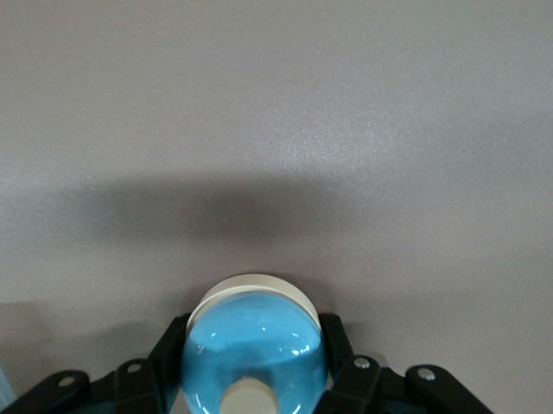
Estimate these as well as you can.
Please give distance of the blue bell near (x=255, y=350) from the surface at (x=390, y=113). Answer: approximately 0.111 metres
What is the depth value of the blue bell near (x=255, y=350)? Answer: approximately 0.121 metres
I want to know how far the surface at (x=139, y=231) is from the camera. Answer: approximately 0.148 metres
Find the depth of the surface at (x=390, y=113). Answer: approximately 0.144 metres
